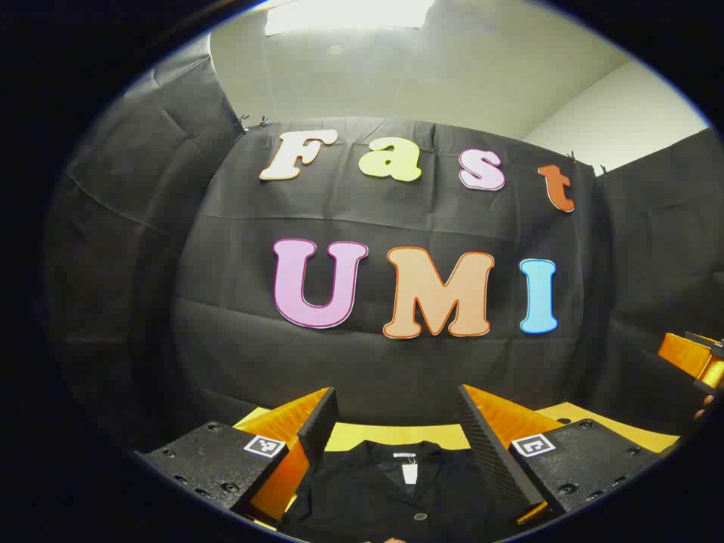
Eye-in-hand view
Q1. Find the depth of the yellow table at (x=399, y=435). In millimetres, please. Number only.
A1. 510

Q2. Give me the depth of the spot at pixel (x=371, y=136). In millimetres, please. Number only.
A2. 816

Q3. What is the depth value of the spot at pixel (x=443, y=358), in millimetres? Number only.
A3. 622

